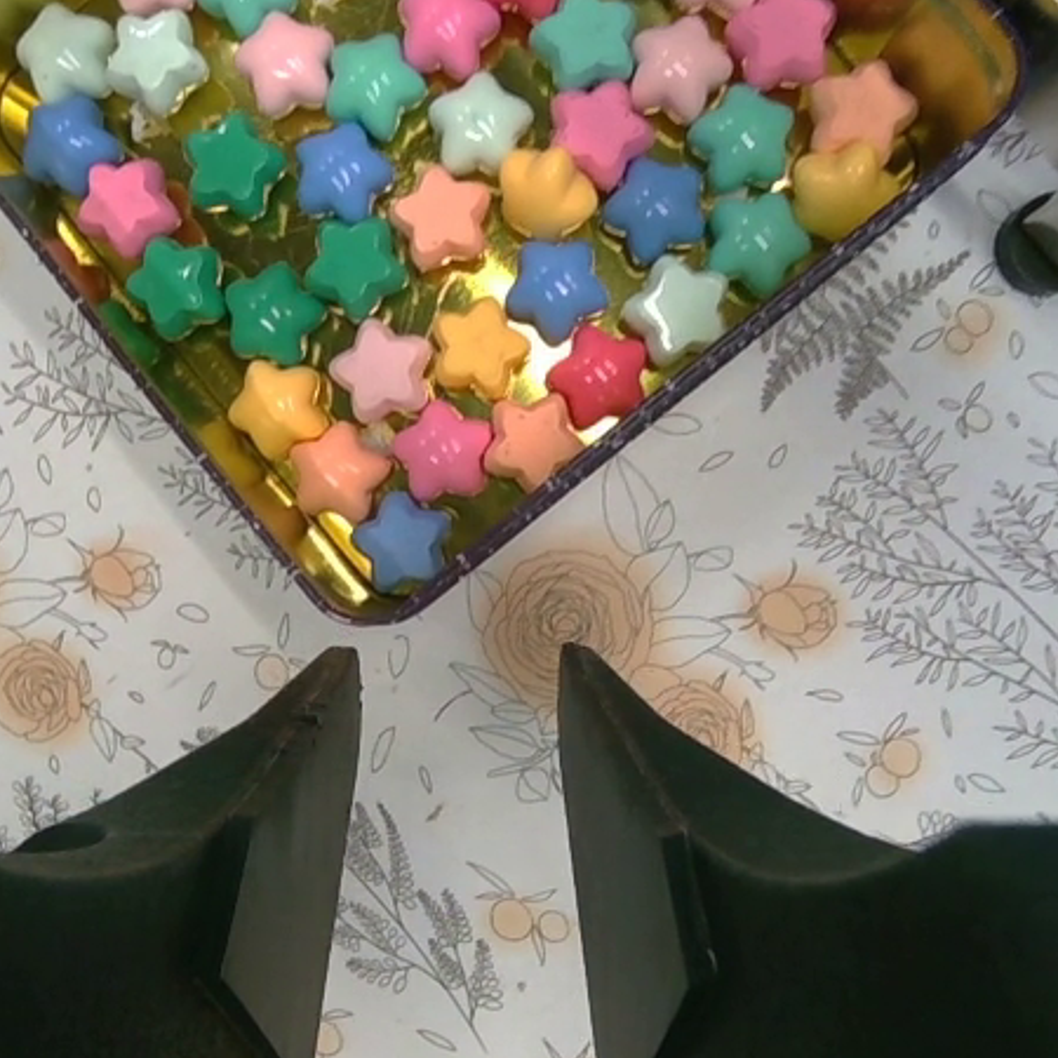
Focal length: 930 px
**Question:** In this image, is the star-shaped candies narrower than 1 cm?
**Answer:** nope

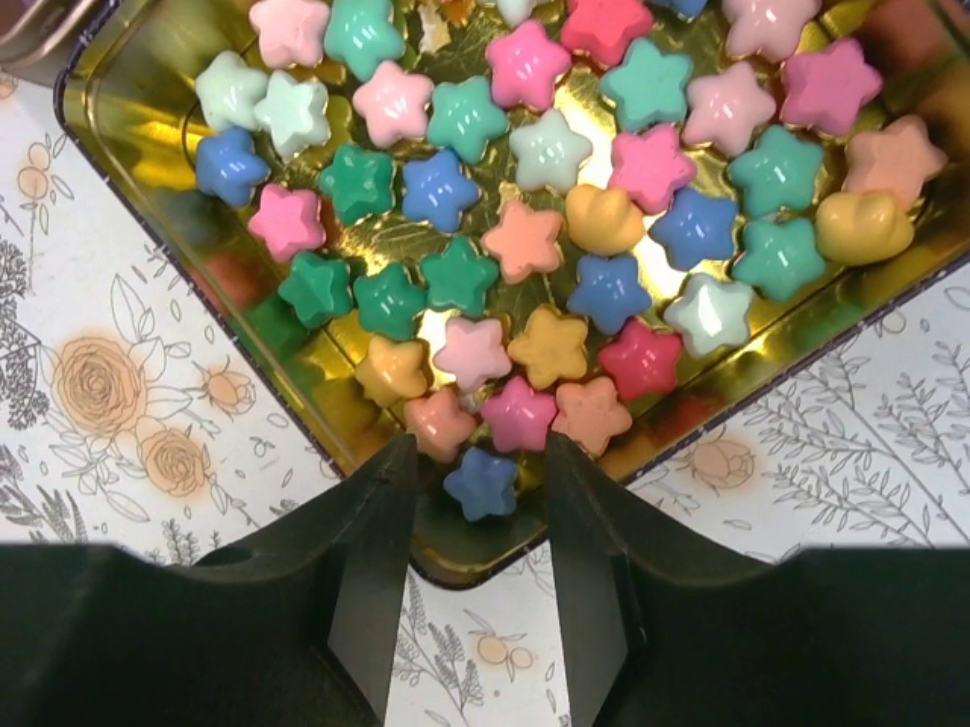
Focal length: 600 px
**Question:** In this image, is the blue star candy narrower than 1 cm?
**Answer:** nope

